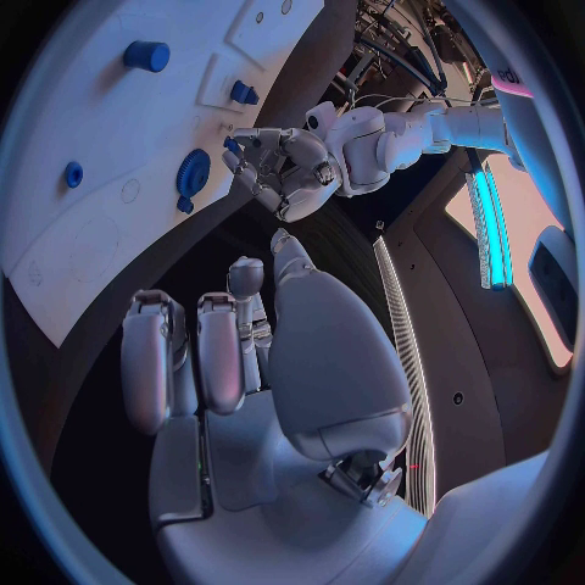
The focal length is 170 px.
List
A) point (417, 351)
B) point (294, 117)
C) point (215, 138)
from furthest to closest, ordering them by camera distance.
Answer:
point (417, 351), point (294, 117), point (215, 138)

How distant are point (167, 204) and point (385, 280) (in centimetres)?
275.5

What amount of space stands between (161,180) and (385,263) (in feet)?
9.79

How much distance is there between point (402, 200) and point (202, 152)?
3.57 metres

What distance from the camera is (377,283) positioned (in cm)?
214.5

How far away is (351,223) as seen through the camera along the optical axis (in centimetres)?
263.5

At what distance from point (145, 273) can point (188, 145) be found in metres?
0.19

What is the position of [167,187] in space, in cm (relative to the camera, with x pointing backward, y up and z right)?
(-16.4, 11.1, -16.0)

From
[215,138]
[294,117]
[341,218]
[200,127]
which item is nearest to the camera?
[200,127]

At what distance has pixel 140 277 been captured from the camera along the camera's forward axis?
21.0 centimetres

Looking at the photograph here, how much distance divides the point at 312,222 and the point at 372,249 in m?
1.82

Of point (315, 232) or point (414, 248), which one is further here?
point (414, 248)

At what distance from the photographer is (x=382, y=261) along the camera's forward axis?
2.60 m

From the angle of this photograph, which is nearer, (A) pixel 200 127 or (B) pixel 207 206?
(A) pixel 200 127

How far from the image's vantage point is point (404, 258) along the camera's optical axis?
7.142 feet

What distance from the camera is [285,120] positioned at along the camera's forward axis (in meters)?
0.38

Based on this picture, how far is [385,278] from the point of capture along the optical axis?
92.78 inches

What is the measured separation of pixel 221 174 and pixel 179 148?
14.7cm

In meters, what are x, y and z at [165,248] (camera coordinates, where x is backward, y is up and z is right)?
(-0.248, 0.065, -0.227)

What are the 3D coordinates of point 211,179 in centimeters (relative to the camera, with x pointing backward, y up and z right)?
(-26.1, 16.9, -14.5)

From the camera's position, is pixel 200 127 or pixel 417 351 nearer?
pixel 200 127

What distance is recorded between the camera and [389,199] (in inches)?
101.46

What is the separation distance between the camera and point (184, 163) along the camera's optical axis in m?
0.17
